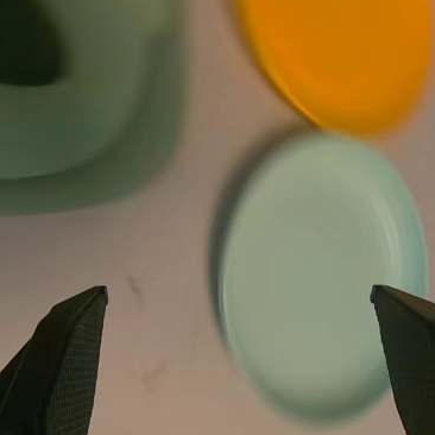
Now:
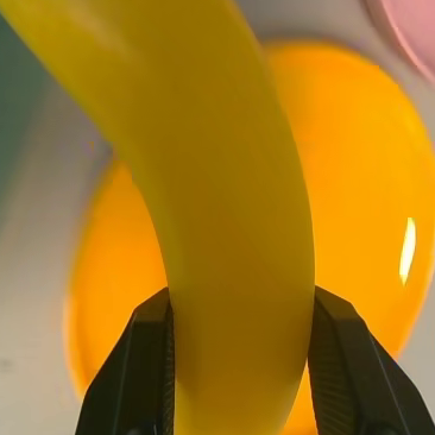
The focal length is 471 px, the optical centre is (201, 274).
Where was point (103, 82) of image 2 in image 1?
out of view
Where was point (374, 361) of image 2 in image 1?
on the gripper
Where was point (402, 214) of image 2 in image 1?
out of view
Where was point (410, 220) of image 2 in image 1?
out of view
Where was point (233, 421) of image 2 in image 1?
out of view
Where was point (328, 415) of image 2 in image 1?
on the gripper
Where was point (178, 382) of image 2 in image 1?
out of view
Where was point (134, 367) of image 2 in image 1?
on the gripper
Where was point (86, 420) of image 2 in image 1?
on the gripper
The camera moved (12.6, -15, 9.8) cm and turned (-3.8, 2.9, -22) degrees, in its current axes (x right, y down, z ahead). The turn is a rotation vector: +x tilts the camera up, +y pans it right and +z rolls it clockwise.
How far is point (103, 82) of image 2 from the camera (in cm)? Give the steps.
Same point in image 1: out of view, so can't triangulate
Depth by eye ≈ 9.1 cm
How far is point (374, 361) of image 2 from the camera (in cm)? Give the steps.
Same point in image 1: it moves with the camera, so can't triangulate
Depth by eye ≈ 9.4 cm
